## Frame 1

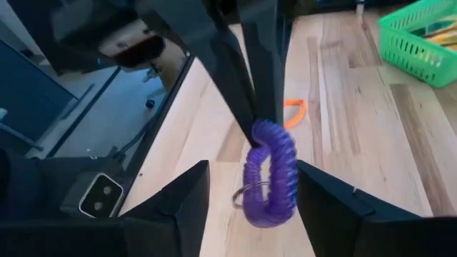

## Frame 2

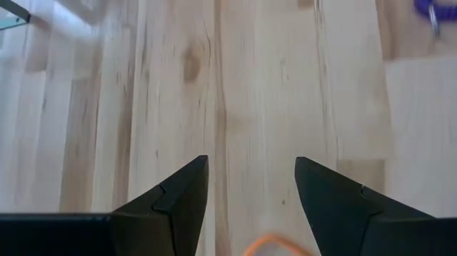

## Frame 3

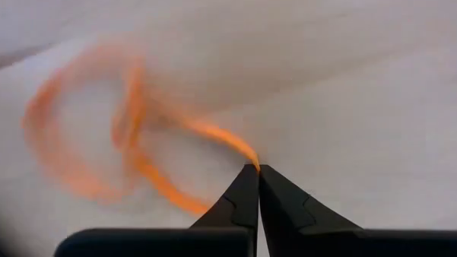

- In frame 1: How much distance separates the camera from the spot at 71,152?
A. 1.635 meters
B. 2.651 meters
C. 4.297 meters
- A. 1.635 meters
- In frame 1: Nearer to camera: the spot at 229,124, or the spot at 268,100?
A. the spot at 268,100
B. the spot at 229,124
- A. the spot at 268,100
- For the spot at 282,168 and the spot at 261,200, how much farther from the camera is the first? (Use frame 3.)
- 0.022 meters
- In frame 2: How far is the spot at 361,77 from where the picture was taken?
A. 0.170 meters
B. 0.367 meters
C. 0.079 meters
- A. 0.170 meters
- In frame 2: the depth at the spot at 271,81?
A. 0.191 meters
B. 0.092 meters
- A. 0.191 meters
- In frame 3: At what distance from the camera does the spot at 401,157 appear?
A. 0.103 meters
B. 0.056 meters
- A. 0.103 meters
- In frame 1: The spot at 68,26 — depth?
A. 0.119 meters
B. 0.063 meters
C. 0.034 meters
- A. 0.119 meters
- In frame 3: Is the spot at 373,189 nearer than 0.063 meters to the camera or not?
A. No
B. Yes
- A. No
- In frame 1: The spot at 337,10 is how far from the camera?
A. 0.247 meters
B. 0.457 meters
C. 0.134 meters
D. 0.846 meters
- B. 0.457 meters
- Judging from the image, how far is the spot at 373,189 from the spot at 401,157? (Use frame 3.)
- 0.019 meters
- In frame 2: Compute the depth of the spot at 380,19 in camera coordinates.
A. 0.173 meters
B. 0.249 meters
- A. 0.173 meters
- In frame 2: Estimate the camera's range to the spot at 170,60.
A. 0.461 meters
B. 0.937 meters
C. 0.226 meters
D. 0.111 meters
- C. 0.226 meters
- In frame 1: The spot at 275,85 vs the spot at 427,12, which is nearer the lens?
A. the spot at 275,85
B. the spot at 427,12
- A. the spot at 275,85
